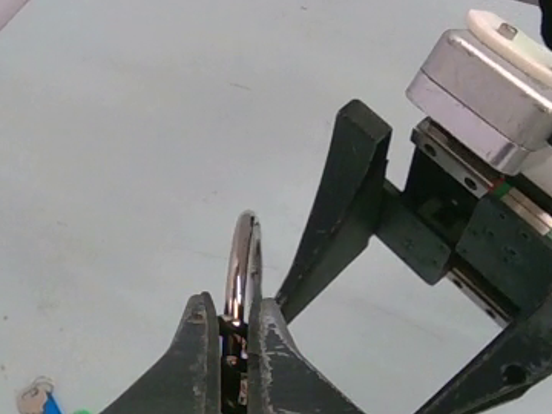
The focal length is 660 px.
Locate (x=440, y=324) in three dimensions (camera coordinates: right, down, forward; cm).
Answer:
(13.9, 10.0, 56.5)

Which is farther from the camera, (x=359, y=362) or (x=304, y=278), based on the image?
(x=359, y=362)

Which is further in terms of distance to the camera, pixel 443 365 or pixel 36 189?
pixel 36 189

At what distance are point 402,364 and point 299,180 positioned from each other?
205 millimetres

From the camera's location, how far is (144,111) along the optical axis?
2.325 feet

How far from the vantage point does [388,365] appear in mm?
546

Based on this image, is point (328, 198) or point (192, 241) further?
point (192, 241)

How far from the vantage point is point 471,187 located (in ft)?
0.811

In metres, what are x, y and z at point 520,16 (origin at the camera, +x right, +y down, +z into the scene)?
(0.275, -0.215, 0.762)

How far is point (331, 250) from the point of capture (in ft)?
0.944

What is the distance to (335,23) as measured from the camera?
2.523 ft

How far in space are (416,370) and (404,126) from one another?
0.847 feet

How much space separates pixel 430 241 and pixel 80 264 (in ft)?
1.337

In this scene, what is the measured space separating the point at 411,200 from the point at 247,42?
1.686 feet

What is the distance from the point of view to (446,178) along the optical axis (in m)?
0.271

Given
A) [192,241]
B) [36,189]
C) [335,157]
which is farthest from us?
[36,189]

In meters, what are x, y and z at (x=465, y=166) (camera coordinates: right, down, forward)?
(0.069, -0.015, 0.245)

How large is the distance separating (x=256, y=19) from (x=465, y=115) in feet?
2.027

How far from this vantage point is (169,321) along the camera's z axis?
57.4 centimetres

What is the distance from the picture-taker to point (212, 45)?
759 mm

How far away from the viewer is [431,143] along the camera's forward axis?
0.827ft

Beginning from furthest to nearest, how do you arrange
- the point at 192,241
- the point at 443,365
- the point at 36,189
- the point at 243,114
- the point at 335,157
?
the point at 243,114
the point at 36,189
the point at 192,241
the point at 443,365
the point at 335,157

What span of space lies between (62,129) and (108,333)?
0.247 metres
